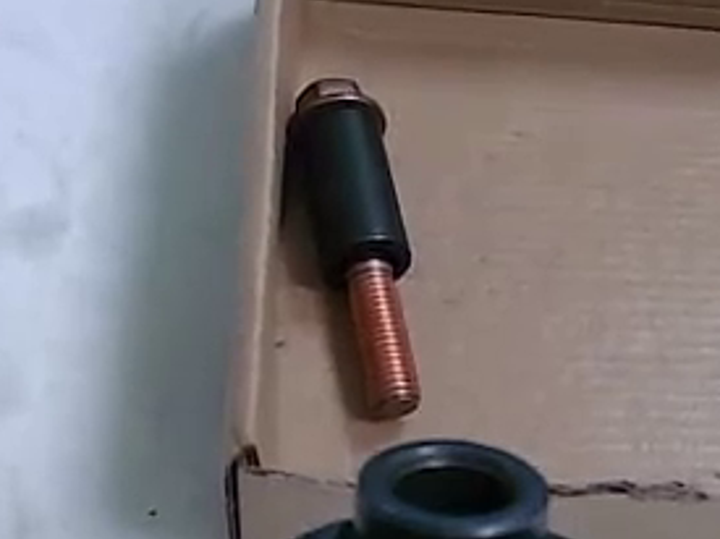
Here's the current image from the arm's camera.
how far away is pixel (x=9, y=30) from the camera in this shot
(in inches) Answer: About 11.9 in
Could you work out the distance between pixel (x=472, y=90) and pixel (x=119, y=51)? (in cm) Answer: About 8.6 cm
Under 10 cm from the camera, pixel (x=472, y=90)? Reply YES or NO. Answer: NO
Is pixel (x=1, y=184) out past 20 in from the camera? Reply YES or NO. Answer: NO
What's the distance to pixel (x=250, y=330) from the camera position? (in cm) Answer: About 19.4 cm
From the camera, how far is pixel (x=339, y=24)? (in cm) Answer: About 30.2 cm
